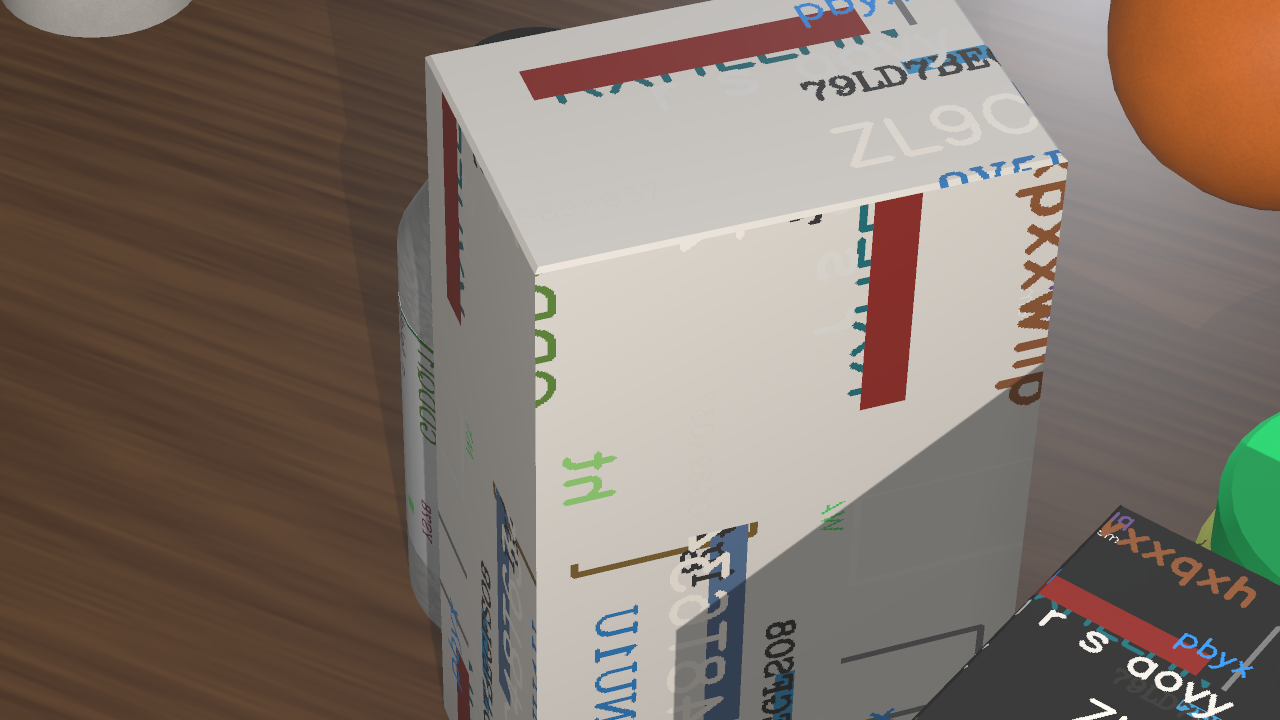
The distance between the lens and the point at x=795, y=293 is 0.60 meters.
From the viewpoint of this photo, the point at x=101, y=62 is 0.89 meters away.
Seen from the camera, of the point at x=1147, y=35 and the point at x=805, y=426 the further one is the point at x=1147, y=35.
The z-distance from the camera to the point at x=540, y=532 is 0.62 meters.
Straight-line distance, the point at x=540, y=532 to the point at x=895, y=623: 0.08 meters.
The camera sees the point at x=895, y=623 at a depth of 0.67 meters.
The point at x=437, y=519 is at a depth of 0.73 meters.
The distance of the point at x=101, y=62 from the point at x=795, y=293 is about 0.33 meters.
